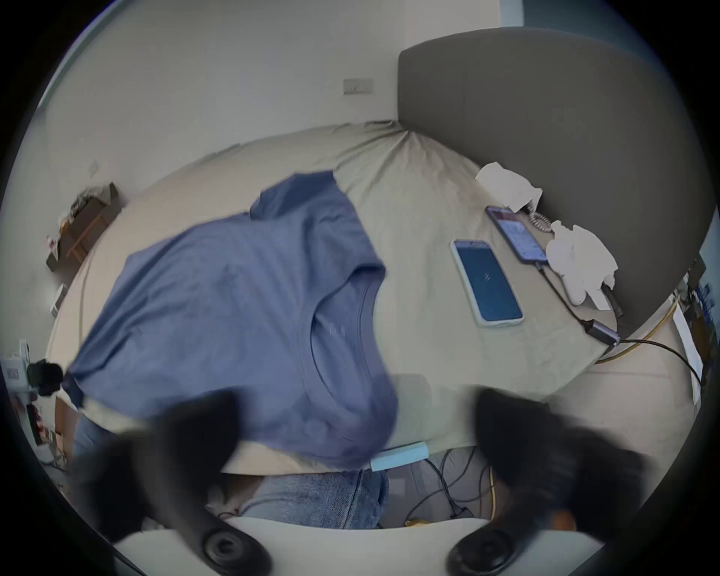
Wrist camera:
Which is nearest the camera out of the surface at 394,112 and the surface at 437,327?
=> The surface at 437,327 is closer to the camera.
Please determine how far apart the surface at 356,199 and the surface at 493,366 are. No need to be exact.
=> Around 374 millimeters.
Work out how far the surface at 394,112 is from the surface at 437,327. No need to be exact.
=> Roughly 1428 millimeters in a straight line.
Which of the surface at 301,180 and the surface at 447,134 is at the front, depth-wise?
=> the surface at 301,180
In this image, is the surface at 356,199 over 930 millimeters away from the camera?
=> no
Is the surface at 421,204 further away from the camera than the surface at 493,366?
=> yes
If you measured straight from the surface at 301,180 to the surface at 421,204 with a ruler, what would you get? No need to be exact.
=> Close to 256 millimeters.
